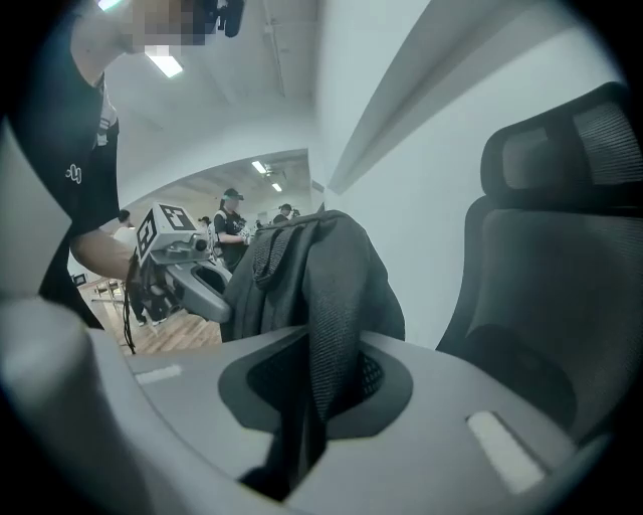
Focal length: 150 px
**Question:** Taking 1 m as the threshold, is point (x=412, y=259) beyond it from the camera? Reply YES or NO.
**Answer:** NO

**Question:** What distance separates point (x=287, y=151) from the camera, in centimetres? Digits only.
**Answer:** 201.7

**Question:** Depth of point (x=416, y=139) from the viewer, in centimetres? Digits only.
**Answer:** 48.7

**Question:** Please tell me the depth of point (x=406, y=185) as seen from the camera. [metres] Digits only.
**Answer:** 0.644

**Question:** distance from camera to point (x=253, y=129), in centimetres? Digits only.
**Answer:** 182.2

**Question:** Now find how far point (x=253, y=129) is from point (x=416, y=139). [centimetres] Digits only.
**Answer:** 243.7

